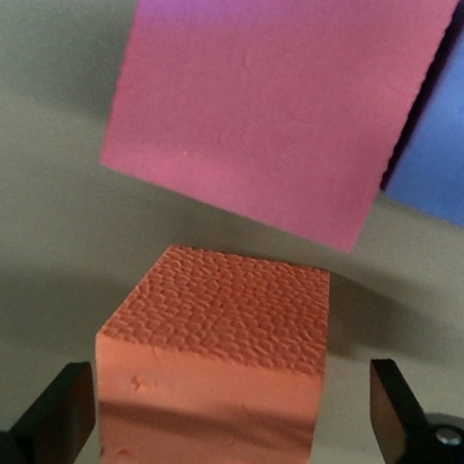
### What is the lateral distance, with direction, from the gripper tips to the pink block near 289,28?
right: 1.5 cm

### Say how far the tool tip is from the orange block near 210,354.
5.1 cm

